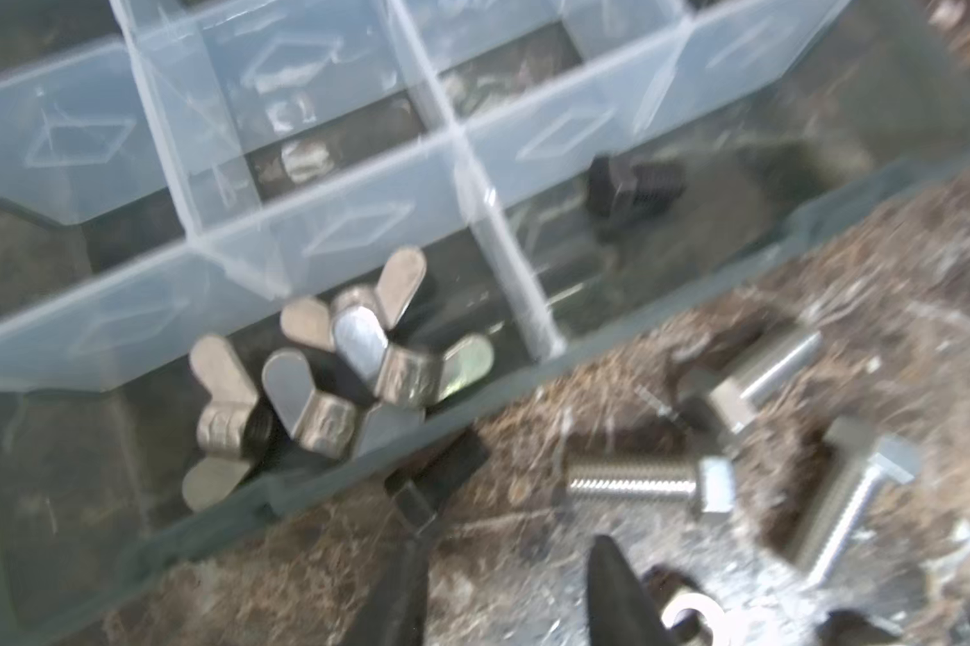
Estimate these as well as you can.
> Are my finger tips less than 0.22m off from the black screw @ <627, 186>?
Yes
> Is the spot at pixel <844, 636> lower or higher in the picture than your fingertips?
Lower
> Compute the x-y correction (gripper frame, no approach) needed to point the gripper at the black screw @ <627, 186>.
0.042m right and 0.058m up
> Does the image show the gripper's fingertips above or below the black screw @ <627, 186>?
Below
